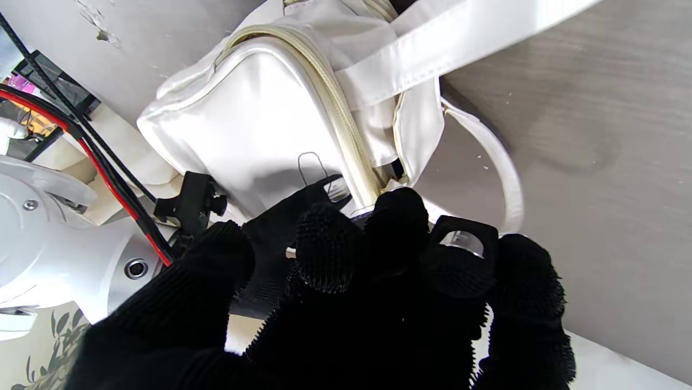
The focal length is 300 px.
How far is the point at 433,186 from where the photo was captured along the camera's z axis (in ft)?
0.99

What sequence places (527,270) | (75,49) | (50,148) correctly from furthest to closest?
(50,148) → (75,49) → (527,270)

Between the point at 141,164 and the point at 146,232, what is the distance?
2.798 ft

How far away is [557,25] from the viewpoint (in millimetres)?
130

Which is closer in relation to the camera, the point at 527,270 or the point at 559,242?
the point at 527,270

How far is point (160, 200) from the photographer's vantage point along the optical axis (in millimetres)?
233

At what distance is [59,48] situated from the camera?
612 mm

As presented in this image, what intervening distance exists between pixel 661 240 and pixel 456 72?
18.8 cm

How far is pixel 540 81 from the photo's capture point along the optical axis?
0.15 m

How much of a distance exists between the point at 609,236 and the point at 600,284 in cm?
10.4

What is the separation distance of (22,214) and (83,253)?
39 millimetres

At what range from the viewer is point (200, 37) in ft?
0.95

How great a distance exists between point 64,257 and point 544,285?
243 mm

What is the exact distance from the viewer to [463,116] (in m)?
0.20

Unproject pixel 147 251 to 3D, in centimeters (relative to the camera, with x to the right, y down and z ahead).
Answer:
(-12.4, 2.9, 19.2)

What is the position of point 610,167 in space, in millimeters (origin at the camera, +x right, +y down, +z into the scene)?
(165, -24, 177)

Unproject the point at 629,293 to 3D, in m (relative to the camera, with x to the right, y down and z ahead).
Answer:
(0.281, 0.083, 0.281)

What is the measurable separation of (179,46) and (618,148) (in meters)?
0.40

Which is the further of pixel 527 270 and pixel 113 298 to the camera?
pixel 113 298

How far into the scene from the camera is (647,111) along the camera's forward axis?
0.459 feet

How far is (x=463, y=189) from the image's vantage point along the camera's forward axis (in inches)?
11.01

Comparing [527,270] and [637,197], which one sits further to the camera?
[637,197]

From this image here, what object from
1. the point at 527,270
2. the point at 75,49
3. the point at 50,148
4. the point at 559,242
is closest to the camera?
the point at 527,270
